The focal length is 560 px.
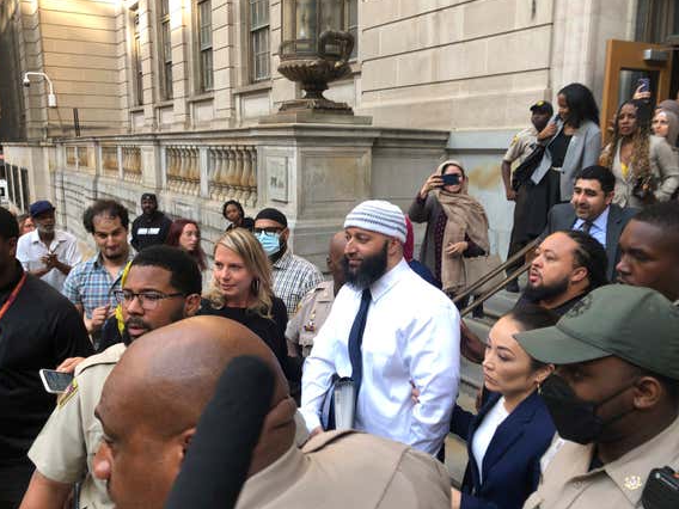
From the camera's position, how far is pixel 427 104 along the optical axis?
929cm

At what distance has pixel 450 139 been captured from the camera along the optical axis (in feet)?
28.1

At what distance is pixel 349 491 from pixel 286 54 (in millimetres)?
7469

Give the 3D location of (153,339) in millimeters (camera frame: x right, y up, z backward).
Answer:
(-405, -186, -1219)

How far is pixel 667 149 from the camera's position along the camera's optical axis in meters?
4.96

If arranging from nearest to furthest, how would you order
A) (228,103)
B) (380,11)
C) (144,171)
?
(380,11), (144,171), (228,103)

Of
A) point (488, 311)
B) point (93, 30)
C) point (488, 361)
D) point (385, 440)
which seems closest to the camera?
point (385, 440)

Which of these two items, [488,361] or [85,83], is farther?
[85,83]

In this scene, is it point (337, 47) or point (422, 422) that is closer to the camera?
point (422, 422)

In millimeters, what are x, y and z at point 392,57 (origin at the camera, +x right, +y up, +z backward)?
(942, 3480, -10009)

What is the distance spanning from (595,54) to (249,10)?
11227 mm

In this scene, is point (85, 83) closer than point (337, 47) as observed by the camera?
No

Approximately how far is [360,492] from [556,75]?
7.49 m

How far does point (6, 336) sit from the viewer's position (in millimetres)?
2760

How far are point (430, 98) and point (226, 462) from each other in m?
9.33

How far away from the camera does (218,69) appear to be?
17.1 m

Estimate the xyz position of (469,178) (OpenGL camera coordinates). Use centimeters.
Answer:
(194, 113, -842)

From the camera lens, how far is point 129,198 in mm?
13790

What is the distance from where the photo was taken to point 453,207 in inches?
225

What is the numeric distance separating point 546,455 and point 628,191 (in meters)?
3.77

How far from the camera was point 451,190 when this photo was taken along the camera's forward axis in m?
5.71

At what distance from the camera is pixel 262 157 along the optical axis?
7806 millimetres

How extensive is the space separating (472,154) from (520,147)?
1.93m
